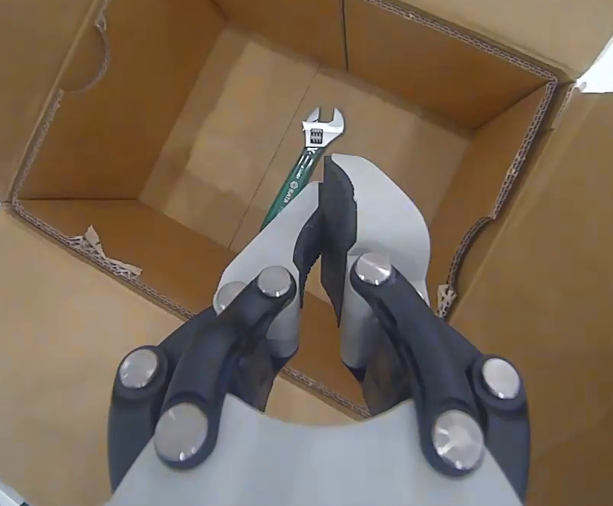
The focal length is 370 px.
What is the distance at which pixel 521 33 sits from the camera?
181 millimetres

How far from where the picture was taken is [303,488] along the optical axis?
0.058m

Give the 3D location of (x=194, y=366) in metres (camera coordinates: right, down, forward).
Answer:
(-0.022, 0.022, 0.077)

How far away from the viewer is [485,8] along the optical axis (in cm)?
18.0

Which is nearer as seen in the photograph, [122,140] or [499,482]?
[499,482]

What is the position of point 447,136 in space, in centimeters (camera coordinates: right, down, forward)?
(14.0, -11.5, 34.5)

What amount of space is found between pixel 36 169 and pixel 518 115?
34.0 cm

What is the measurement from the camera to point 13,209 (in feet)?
0.840

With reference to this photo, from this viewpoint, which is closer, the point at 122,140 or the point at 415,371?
the point at 415,371

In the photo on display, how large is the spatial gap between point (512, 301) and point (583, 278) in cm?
3.9

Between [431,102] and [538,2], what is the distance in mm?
153

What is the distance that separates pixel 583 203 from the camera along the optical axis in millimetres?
170

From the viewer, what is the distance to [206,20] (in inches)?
13.14

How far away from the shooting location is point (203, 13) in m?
0.324

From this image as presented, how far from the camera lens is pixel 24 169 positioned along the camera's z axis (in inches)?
9.89

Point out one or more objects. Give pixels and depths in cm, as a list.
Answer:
- cardboard box (279, 16): 29.0 cm
- adjustable wrench (305, 162): 36.6 cm

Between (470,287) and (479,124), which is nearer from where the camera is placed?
(470,287)

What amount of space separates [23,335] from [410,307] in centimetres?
25.0
